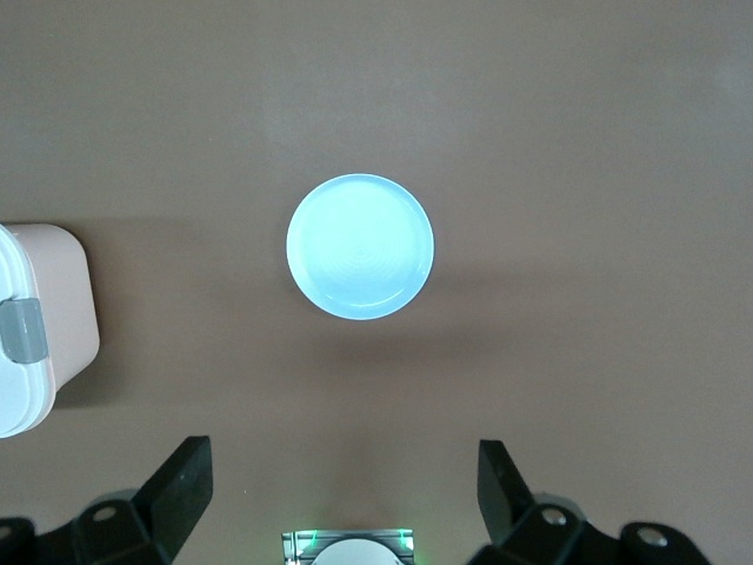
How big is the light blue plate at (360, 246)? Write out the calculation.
True size ≈ 18.6 cm
Opposite edges: (286, 247), (434, 247)
Size in the image = 434 - 286 = 148 px
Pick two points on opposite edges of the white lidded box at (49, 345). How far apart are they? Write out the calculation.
True size ≈ 21.6 cm
Opposite edges: (49, 225), (49, 412)
Size in the image = 412 - 225 = 187 px
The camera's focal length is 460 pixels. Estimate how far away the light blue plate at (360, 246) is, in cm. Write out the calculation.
Depth = focal length * true size / size in the image = 460 * 18.6 / 148 = 57.8 cm
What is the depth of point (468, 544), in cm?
69.3
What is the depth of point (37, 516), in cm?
67.5
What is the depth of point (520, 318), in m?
0.612
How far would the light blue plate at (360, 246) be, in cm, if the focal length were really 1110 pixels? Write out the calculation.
Depth = focal length * true size / size in the image = 1110 * 18.6 / 148 = 139.5 cm
